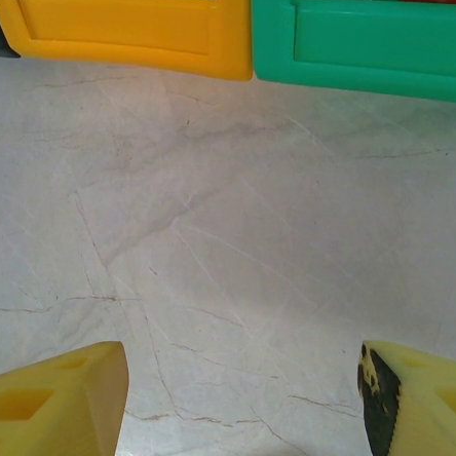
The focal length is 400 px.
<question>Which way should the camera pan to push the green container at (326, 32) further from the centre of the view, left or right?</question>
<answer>left</answer>
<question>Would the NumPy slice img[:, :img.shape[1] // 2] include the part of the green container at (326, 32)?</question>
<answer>no</answer>
